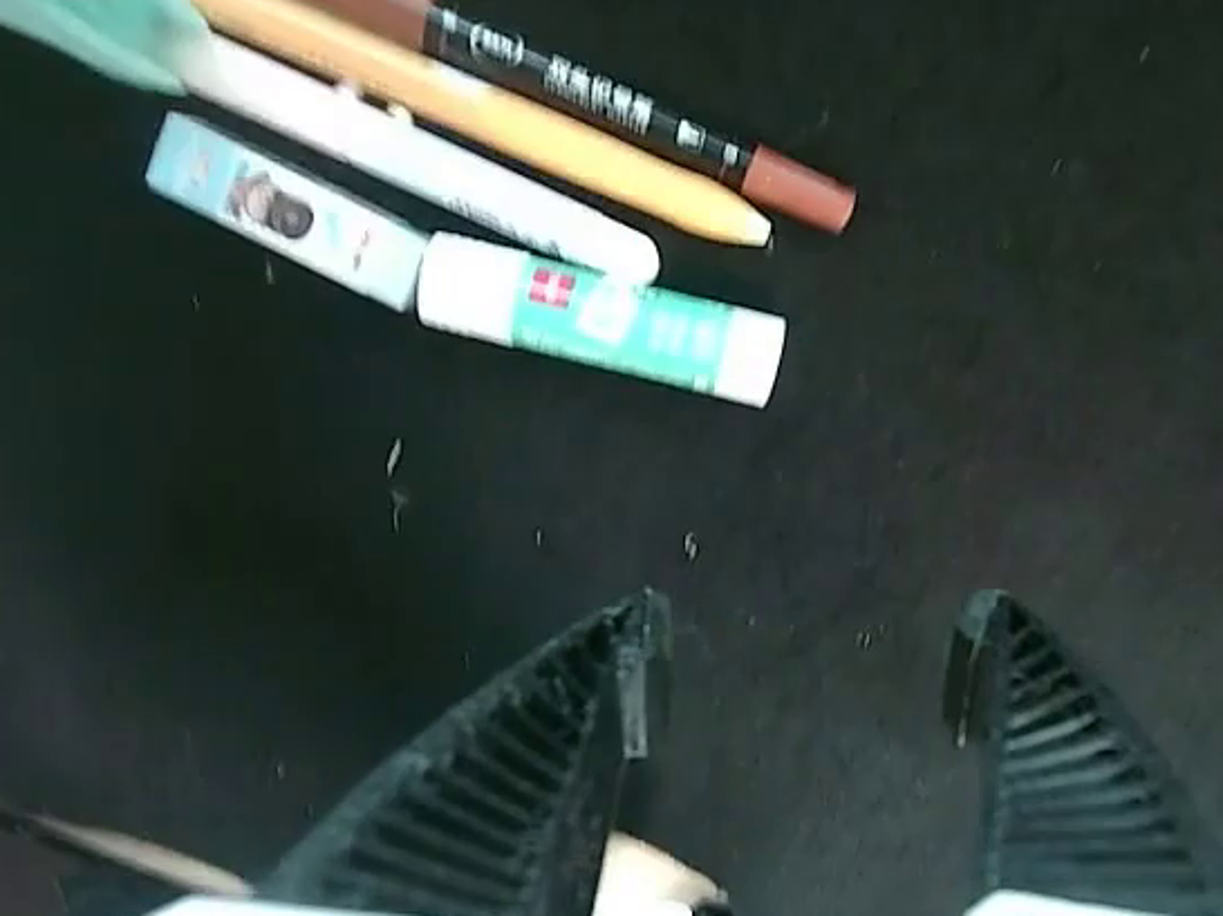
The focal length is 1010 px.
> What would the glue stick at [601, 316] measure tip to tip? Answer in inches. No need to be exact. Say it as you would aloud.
three inches
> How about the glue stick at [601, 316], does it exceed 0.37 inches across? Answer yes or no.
yes
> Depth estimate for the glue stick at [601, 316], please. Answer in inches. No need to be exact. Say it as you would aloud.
nine inches
